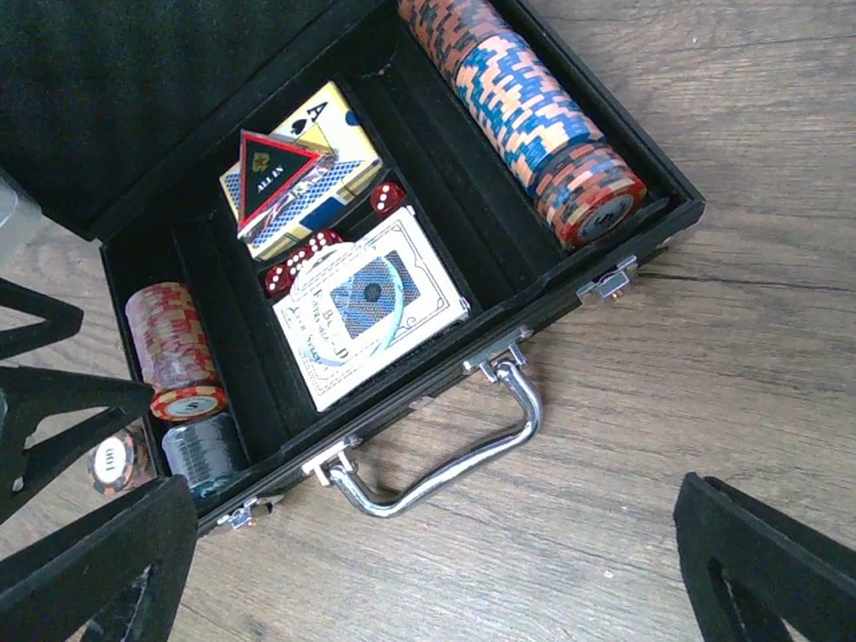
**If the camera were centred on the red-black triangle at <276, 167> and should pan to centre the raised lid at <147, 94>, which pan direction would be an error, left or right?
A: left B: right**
B

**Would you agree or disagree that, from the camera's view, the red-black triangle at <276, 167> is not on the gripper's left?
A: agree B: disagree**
B

